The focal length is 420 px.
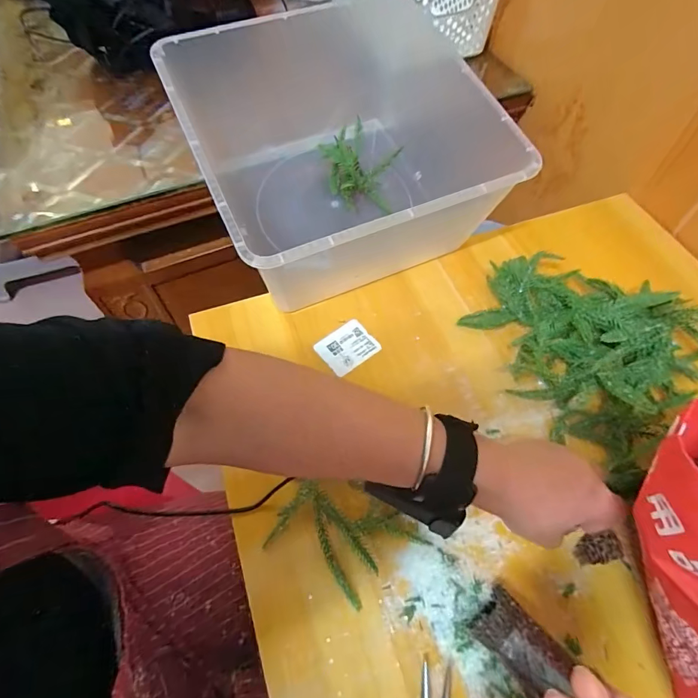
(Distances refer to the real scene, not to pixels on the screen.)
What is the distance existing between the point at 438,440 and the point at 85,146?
65.9 cm

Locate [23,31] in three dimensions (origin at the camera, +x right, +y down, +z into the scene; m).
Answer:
(-0.602, -0.587, 0.782)

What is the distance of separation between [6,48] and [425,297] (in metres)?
0.944

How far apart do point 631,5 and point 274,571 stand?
36.30 inches

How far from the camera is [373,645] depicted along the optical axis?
320 millimetres

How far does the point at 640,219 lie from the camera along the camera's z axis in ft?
1.789

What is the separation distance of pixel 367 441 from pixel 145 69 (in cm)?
75.7

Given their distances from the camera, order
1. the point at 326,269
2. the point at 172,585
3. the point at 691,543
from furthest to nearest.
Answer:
1. the point at 326,269
2. the point at 172,585
3. the point at 691,543

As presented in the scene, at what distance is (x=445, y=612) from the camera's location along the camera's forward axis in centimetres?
32.4

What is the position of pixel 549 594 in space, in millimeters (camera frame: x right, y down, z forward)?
(159, 195, 337)

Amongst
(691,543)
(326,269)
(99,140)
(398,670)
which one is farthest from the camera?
(99,140)

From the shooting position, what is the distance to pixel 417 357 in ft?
1.466

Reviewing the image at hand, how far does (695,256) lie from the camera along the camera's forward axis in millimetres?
527

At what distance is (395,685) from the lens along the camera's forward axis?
30.8 cm

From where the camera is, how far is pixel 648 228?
537 millimetres

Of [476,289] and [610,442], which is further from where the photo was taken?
[476,289]

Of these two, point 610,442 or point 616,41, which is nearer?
point 610,442

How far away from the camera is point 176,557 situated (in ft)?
1.303

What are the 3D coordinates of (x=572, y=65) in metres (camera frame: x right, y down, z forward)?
(0.400, -0.507, 0.757)

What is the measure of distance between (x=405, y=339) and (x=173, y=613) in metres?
0.337

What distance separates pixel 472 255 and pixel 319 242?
0.255 meters

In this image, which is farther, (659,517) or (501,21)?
(501,21)

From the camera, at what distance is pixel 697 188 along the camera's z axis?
0.511m
